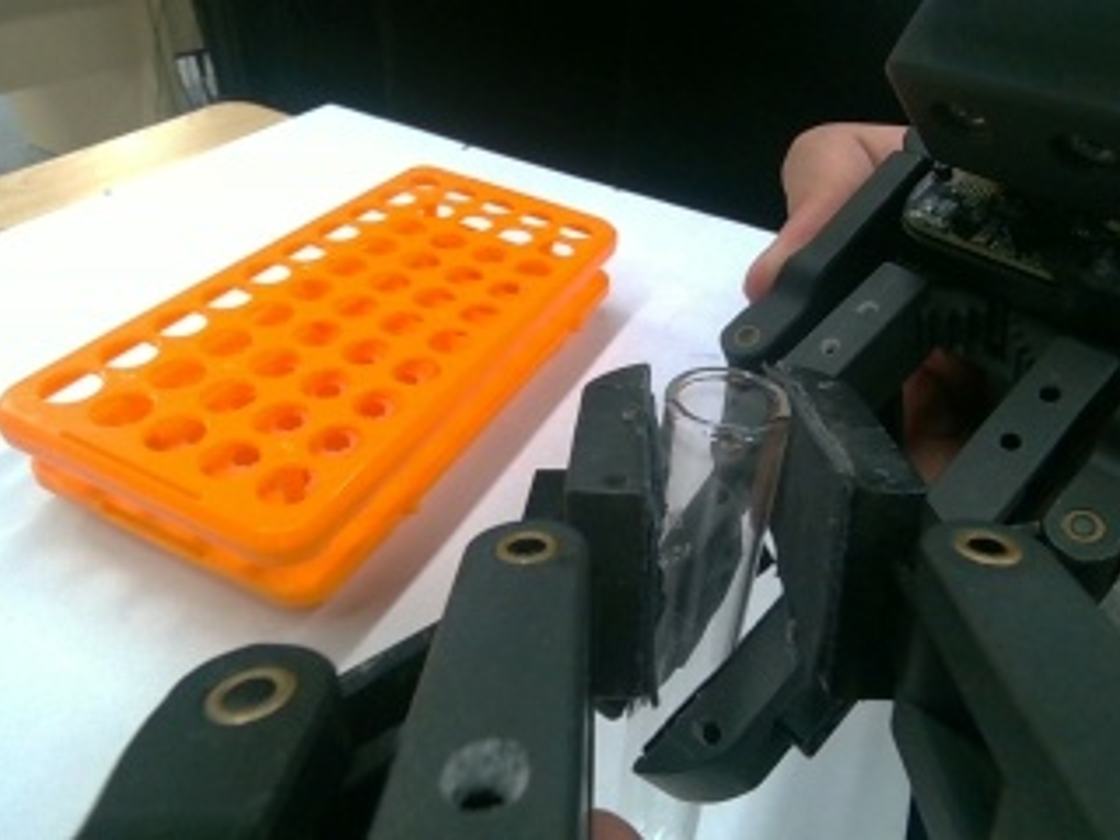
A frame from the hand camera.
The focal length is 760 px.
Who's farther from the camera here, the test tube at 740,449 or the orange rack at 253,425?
the orange rack

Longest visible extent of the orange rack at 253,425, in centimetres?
approximately 23.1 centimetres

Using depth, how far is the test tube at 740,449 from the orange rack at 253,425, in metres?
approximately 0.212 metres

